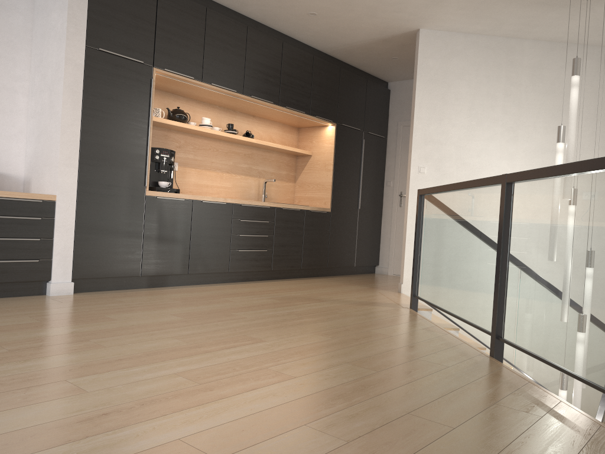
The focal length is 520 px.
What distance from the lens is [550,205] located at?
7.96ft

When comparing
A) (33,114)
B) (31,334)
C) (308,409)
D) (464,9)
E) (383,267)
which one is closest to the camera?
(308,409)

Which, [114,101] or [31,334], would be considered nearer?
[31,334]

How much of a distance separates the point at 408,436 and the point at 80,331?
1.93m

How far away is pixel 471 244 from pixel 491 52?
2975 millimetres

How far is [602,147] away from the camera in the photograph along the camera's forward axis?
5.51 m

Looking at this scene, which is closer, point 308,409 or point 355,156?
point 308,409

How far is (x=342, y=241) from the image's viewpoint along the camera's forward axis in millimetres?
6689

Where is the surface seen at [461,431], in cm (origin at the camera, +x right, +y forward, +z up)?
(54, 178, -69)

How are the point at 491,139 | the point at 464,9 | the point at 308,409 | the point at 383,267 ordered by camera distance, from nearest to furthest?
the point at 308,409, the point at 464,9, the point at 491,139, the point at 383,267

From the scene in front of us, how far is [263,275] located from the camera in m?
5.69

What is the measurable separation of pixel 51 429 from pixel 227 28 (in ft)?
14.1

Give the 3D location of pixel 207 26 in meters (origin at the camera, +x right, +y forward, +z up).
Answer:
(-0.88, 4.86, 1.86)

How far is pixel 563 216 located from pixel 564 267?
224 mm

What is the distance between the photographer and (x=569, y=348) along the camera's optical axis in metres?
2.21

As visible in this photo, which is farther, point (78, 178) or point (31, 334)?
point (78, 178)

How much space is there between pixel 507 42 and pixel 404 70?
5.24 feet

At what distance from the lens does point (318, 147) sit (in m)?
6.60

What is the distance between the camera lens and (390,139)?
289 inches

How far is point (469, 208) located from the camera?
3.36 metres

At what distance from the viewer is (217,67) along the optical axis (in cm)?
498

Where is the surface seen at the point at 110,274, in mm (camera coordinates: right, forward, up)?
(-1562, 4257, -386)

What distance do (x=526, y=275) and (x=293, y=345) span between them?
1.25 meters
